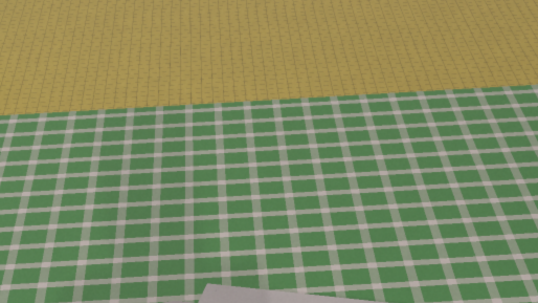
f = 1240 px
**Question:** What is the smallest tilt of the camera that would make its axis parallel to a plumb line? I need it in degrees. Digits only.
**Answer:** 61

